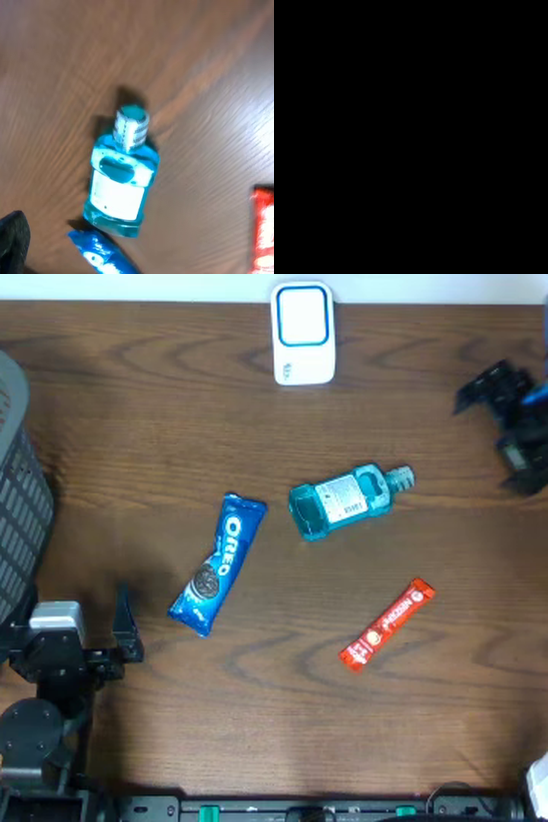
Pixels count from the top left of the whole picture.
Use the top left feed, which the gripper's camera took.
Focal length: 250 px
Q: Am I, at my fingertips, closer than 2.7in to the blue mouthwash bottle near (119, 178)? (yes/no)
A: no
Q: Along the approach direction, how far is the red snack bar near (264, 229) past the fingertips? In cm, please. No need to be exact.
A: roughly 13cm
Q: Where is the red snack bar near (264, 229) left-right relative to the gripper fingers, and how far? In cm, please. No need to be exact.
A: right by 13cm
